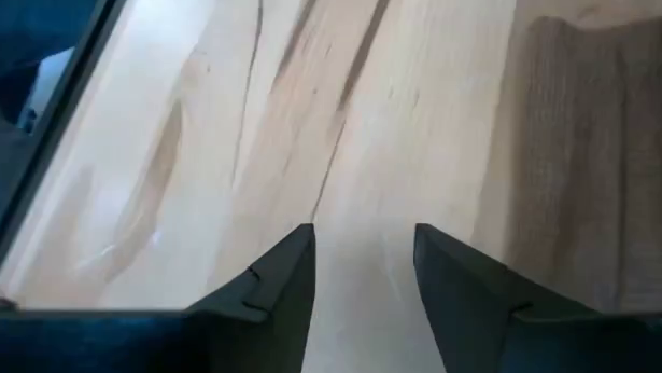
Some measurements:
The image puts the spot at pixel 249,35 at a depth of 6 inches.
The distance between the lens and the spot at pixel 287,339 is 3 inches.
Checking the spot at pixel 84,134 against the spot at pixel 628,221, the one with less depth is the spot at pixel 628,221.
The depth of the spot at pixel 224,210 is 5 inches.
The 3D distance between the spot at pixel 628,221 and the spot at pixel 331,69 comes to 4 inches.
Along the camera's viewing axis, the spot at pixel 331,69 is 6 inches out.
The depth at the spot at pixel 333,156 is 5 inches.
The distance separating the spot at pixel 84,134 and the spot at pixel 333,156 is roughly 5 inches.
